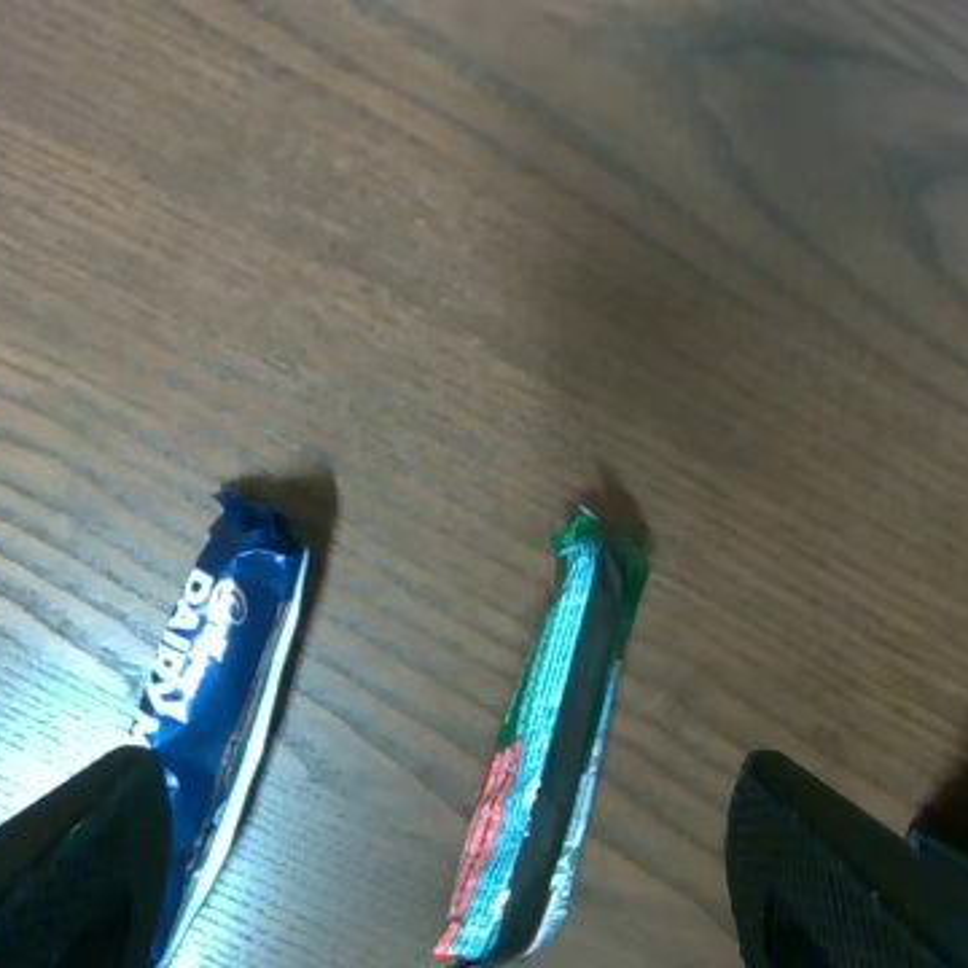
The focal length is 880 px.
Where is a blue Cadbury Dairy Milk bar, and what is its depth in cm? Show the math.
Pixel: (211, 689)
Endpoints: (140, 713), (264, 747)
Apparent size = √((264 - 140)² + (747 - 713)²) = 129 px
True size ≈ 3.7 cm
Depth = focal length · true size / apparent size = 880 · 3.7 / 129 = 25.2 cm
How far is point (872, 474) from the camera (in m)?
0.28
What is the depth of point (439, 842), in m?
0.27
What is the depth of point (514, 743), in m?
0.25
